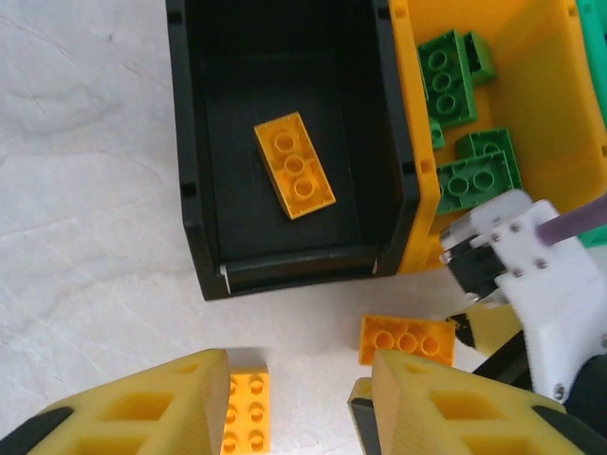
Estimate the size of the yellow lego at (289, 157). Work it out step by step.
Real size ≈ 6.5 cm
Opposite edges: (273, 119), (312, 210)
Apparent size = √((312 − 273)² + (210 − 119)²) = 99 px
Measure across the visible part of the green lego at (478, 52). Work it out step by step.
Real size ≈ 3.8 cm
Opposite edges: (473, 32), (486, 82)
Apparent size = √((486 − 473)² + (82 − 32)²) = 52 px
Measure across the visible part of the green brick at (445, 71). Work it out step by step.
Real size ≈ 6.5 cm
Opposite edges: (439, 36), (455, 125)
Apparent size = √((455 − 439)² + (125 − 36)²) = 90 px
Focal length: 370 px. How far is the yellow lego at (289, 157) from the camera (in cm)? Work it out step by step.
Distance from the camera = focal length × real size ÷ apparent size = 370 × 6.5 ÷ 99 = 24.3 cm
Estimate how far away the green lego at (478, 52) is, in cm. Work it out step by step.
Distance from the camera = focal length × real size ÷ apparent size = 370 × 3.8 ÷ 52 = 27.0 cm
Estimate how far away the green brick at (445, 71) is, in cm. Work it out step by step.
Distance from the camera = focal length × real size ÷ apparent size = 370 × 6.5 ÷ 90 = 26.7 cm
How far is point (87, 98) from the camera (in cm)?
25.2
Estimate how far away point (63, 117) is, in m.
0.249
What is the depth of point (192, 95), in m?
0.183
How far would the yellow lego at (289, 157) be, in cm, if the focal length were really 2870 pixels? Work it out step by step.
Distance from the camera = focal length × real size ÷ apparent size = 2870 × 6.5 ÷ 99 = 188.4 cm
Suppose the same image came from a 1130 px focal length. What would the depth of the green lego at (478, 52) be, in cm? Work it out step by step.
Distance from the camera = focal length × real size ÷ apparent size = 1130 × 3.8 ÷ 52 = 82.6 cm
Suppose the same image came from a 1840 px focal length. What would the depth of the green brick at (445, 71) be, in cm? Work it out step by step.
Distance from the camera = focal length × real size ÷ apparent size = 1840 × 6.5 ÷ 90 = 132.9 cm
